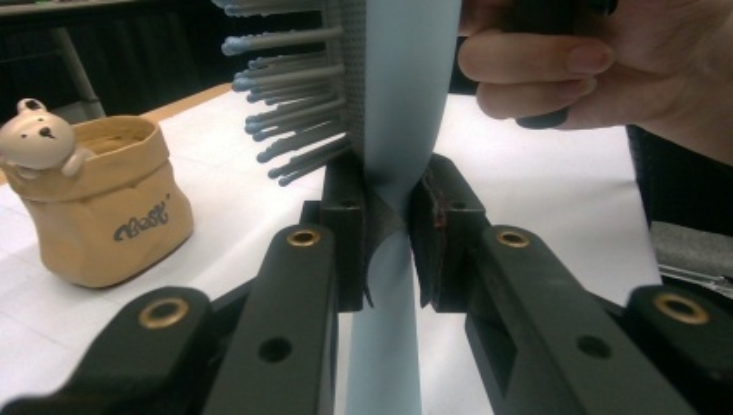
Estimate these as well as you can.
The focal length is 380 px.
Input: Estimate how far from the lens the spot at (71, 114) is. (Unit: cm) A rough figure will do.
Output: Somewhere near 143 cm.
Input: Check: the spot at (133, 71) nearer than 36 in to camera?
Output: No.
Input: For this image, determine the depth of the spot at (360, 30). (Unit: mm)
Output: Somewhere near 82 mm.
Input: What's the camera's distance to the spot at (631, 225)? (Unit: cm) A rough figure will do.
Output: Around 25 cm.
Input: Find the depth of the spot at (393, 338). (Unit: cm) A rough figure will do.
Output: Roughly 11 cm from the viewpoint.
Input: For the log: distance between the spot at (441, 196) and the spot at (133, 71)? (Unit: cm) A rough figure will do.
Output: Roughly 210 cm.
